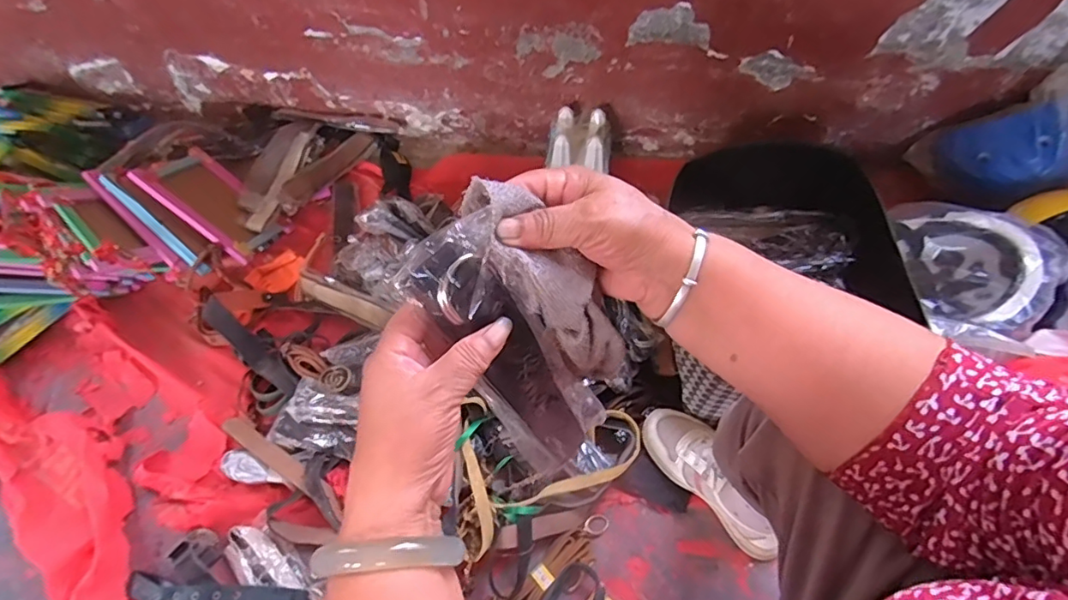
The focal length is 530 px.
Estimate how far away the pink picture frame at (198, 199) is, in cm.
95.2
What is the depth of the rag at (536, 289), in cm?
32.2
